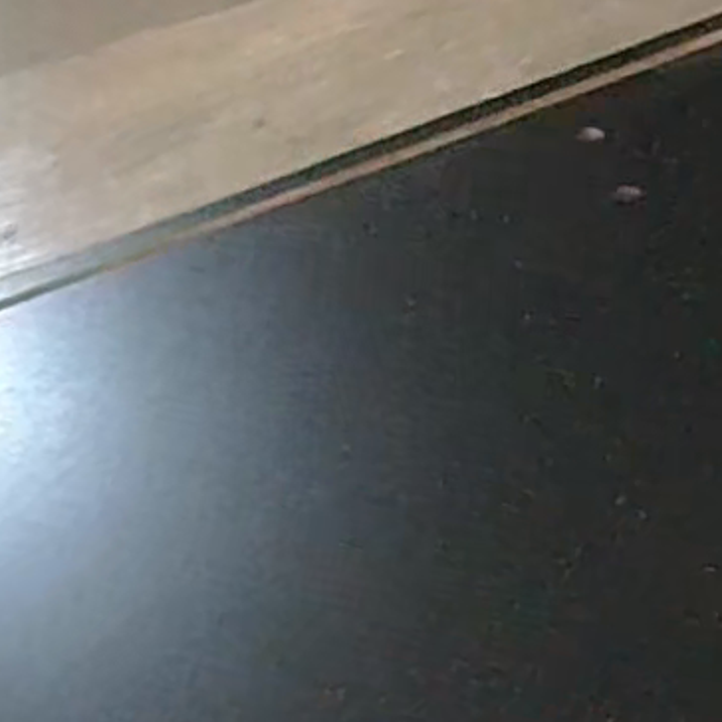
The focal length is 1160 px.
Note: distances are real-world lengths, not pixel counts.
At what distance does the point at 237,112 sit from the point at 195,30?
0.066 m

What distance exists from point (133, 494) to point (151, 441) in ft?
0.076

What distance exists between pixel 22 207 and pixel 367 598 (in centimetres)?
26.5

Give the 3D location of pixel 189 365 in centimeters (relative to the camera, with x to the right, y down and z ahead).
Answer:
(-7.0, 0.2, 48.3)

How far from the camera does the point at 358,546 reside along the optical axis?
0.501m

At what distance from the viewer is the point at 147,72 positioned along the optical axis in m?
0.617

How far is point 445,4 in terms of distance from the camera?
61.2 cm

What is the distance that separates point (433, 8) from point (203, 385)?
0.257 meters

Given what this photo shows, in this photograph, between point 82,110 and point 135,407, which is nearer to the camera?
point 135,407

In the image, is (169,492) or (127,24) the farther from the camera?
(127,24)

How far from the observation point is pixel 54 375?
472mm

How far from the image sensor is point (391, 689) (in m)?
0.496

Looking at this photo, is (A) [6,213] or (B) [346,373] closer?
(B) [346,373]

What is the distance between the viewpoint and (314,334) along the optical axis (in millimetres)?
485

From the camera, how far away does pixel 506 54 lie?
59.0 cm

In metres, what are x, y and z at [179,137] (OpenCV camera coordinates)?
(-0.092, -0.113, 0.590)

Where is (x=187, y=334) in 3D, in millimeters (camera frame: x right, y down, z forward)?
(-70, -11, 479)

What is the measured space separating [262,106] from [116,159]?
0.258 ft

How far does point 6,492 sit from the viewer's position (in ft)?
1.560

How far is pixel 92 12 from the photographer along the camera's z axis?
652 millimetres

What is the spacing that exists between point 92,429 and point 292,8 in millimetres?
270
